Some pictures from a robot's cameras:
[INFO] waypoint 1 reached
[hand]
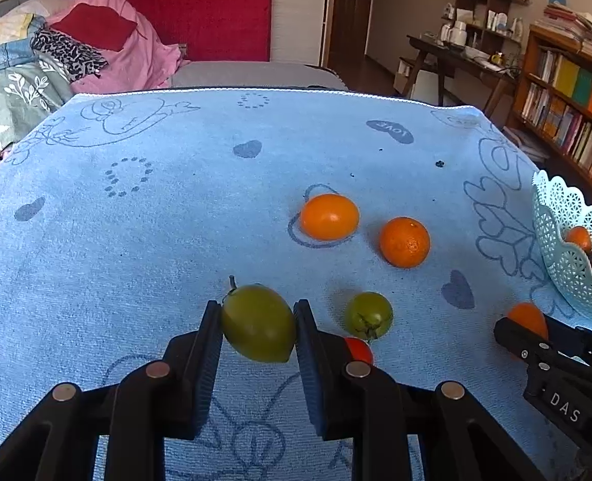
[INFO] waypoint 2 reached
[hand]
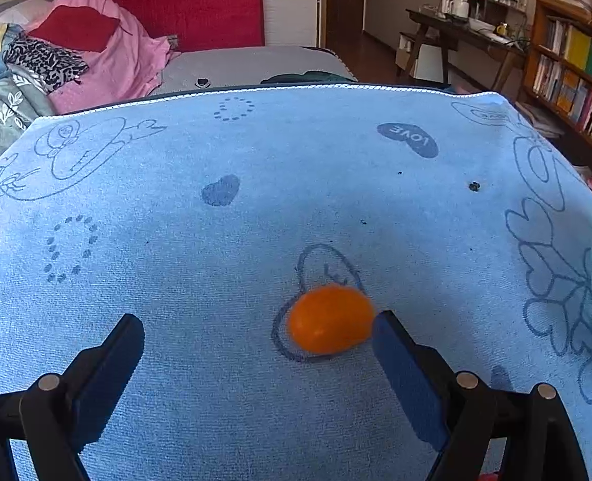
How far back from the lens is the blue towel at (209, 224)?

Maybe 222 millimetres.

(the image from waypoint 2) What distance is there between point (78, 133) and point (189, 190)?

It's about 217 millimetres.

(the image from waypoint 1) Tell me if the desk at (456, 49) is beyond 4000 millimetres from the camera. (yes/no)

No.

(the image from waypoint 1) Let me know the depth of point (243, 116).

I'd say 390 millimetres.

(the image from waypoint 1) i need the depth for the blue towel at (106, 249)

Roughly 204 millimetres from the viewpoint.

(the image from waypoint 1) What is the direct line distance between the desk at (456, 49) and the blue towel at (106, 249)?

I get 2311 millimetres.

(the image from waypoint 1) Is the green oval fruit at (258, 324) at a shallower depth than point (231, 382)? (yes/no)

Yes.

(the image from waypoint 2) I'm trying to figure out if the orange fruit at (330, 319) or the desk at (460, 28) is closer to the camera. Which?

Should be the orange fruit.

